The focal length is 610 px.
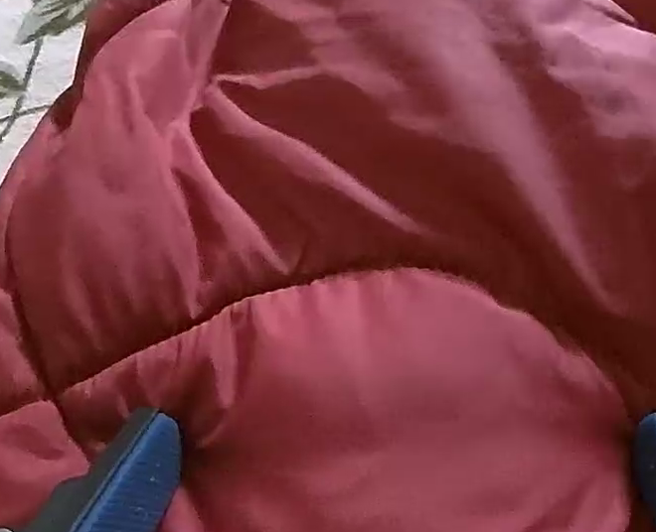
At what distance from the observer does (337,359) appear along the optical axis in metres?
0.109

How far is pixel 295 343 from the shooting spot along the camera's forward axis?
0.365ft

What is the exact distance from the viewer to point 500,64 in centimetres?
12.9

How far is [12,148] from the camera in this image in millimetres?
287

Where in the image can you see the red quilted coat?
(487, 212)

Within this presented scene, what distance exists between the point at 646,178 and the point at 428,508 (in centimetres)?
7.6

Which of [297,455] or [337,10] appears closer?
[297,455]

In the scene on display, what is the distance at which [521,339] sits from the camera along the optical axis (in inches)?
4.27

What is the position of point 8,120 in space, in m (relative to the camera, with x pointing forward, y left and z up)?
(0.297, 0.177, 0.077)

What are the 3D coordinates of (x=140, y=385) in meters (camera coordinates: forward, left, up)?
(0.114, 0.037, -0.023)

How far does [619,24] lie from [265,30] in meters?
0.093

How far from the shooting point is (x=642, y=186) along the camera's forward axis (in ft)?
0.361

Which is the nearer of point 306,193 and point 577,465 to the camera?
point 577,465

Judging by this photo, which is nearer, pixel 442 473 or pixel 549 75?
pixel 442 473

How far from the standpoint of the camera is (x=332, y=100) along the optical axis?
0.429ft

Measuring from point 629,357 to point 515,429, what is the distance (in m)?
0.027

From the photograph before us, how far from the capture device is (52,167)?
0.438 ft

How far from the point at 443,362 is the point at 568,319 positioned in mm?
26
